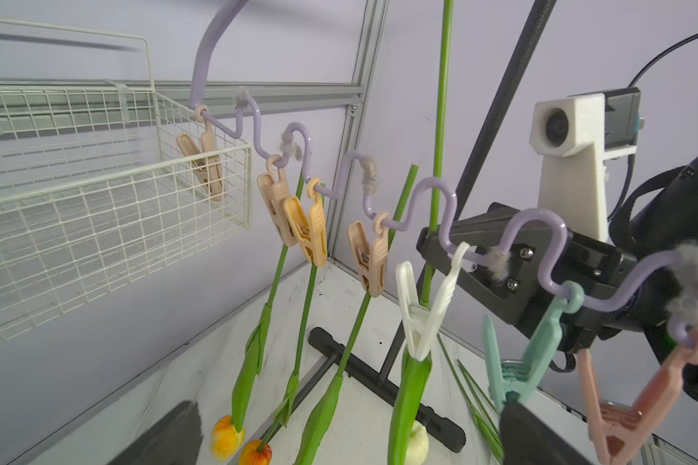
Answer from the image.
the yellow tulip seen at (226, 438) side relative to gripper (left/right): Left.
Up/down to aim the jaws at the yellow tulip seen at (226, 438) (camera frame): Down.
end effector to the yellow tulip seen at (226, 438) axial: 137 mm.
